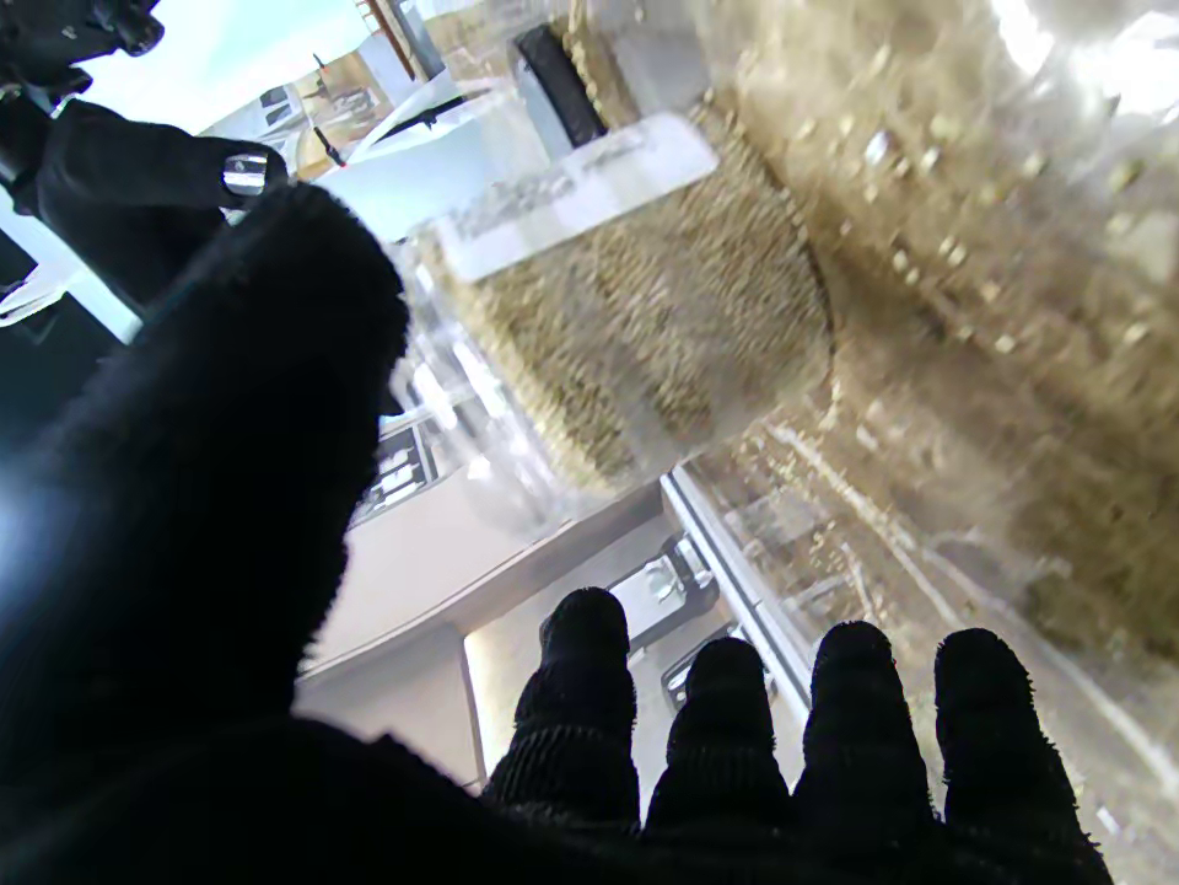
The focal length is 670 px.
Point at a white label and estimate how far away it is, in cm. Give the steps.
Pixel: (650, 157)
Opposite edges: (444, 252), (702, 135)
Apparent span = sqrt((702 - 444)^2 + (252 - 135)^2) = 283 px
True span ≈ 6.1 cm
Distance = focal length * true span / apparent span = 670 * 6.1 / 283 = 14.4 cm
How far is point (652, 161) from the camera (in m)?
0.146
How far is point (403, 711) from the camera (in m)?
0.818
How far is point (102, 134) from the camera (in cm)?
22.9
